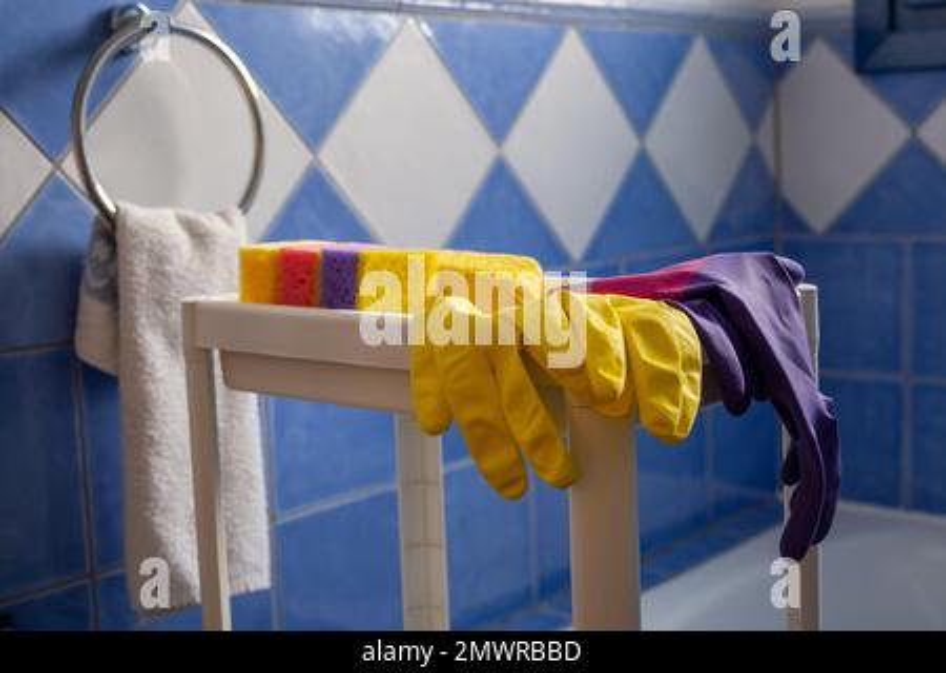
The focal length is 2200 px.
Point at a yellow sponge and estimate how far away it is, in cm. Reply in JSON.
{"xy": [480, 270], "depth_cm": 148.5}
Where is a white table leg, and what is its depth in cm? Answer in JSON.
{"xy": [812, 558], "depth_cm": 164.1}
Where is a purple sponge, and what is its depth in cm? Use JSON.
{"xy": [339, 278], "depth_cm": 153.6}
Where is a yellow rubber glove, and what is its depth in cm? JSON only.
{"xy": [600, 379], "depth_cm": 132.7}
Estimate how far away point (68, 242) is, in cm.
170.8
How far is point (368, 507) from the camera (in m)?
2.026
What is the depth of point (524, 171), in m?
2.159
